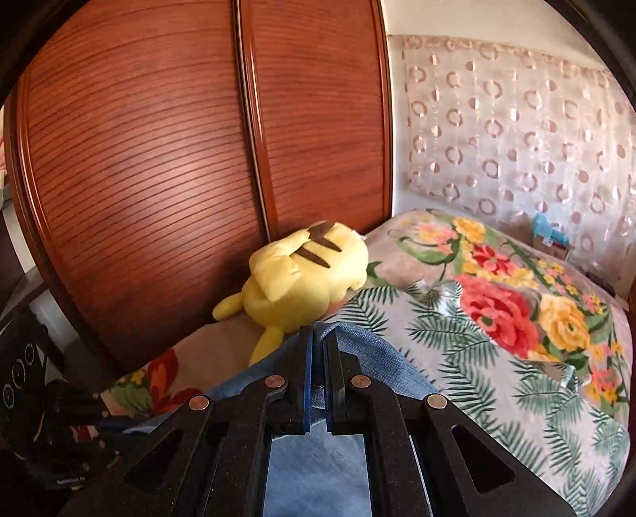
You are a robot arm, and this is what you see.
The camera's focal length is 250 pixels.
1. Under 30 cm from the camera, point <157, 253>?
No.
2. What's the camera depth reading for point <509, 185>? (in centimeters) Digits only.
131.2
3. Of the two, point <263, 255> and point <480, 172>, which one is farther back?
point <480, 172>
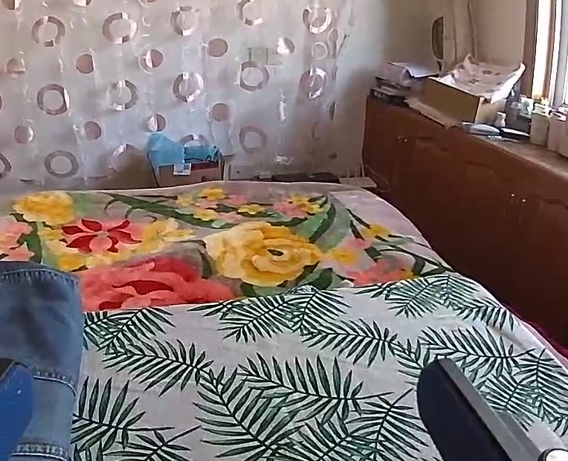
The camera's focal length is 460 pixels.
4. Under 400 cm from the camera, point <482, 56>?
Yes.
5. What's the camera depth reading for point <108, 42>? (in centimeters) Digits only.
179.6
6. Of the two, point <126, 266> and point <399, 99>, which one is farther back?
point <399, 99>
